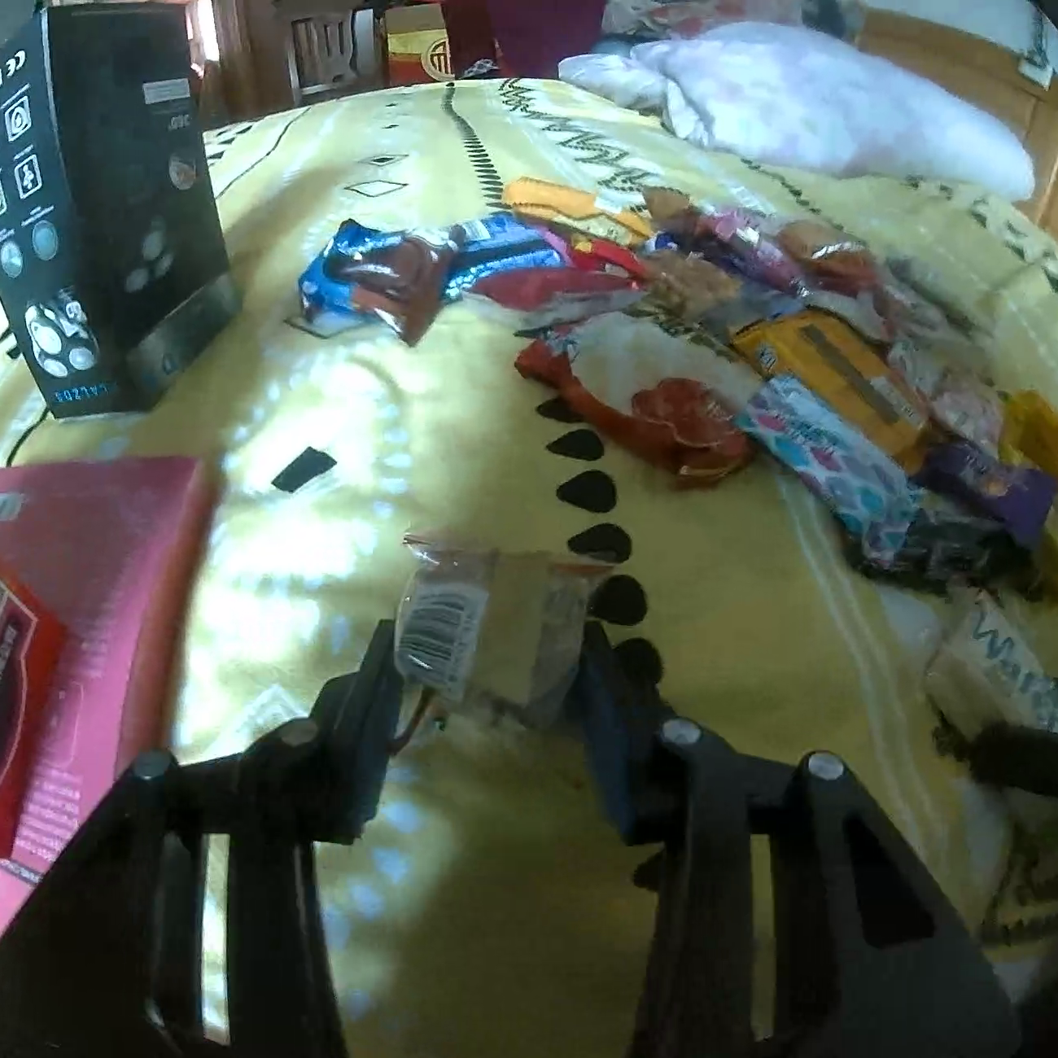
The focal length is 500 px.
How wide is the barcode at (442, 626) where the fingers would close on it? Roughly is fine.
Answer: ~16 mm
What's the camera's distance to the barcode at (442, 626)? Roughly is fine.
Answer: ~101 mm
